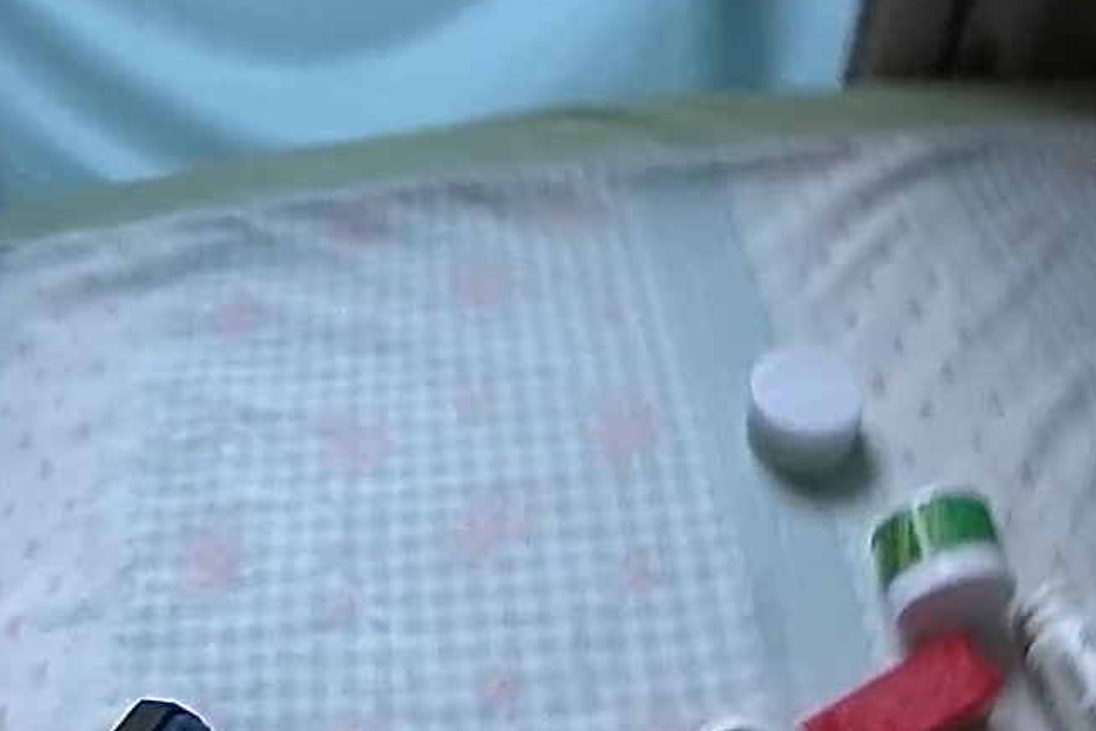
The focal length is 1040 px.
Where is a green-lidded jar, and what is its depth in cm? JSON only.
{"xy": [934, 549], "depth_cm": 52.0}
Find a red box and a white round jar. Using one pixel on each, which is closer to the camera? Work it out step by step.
Red box: pixel (902, 720), depth ≈ 47.9 cm
White round jar: pixel (802, 410), depth ≈ 60.7 cm
Compare the depths: 47.9 < 60.7
Closer: red box
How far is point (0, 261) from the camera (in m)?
0.748
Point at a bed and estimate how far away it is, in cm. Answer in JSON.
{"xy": [322, 569], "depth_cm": 57.3}
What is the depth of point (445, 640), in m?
0.546
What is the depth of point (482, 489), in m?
0.612
